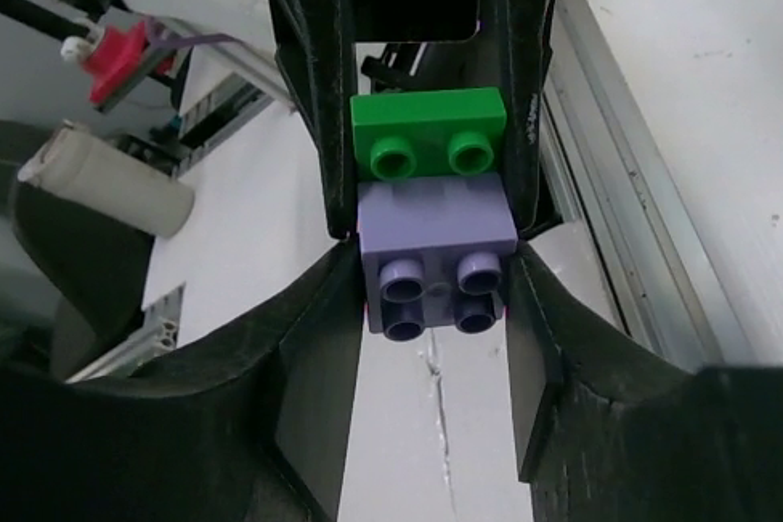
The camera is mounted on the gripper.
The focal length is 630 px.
Does the width of the green lego at (419, 132) exceed 0.03 m?

No.

Tell me the width of the purple lego at (437, 233) in the real world.

0.032 m.

longest dimension the green lego at (419, 132)

0.032 m.

Length of the straight line joining the purple lego at (437, 233) and the green lego at (419, 132)?

0.021 m.

